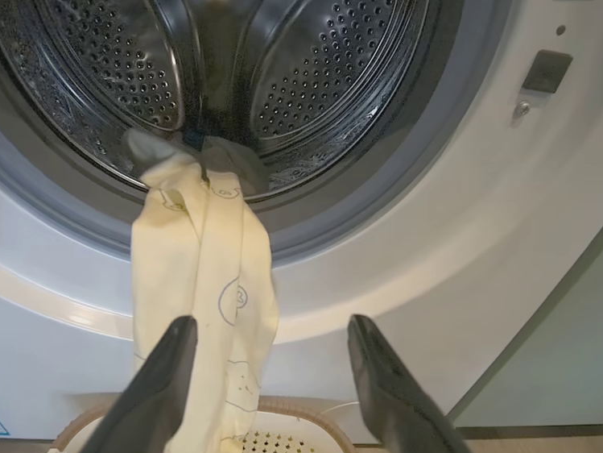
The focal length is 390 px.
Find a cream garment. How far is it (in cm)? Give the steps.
Pixel: (201, 251)
Edges: (134, 315), (277, 310)
Span in pixels = sqrt((277 - 134)^2 + (315 - 310)^2) = 143 px
Actual span ≈ 11.2 cm
Depth = focal length * actual span / span in pixels = 390 * 11.2 / 143 = 30.5 cm
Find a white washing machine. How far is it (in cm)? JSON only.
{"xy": [456, 117], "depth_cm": 24.0}
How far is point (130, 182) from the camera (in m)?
0.342
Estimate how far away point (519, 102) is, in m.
0.234
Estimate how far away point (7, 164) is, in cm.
25.2
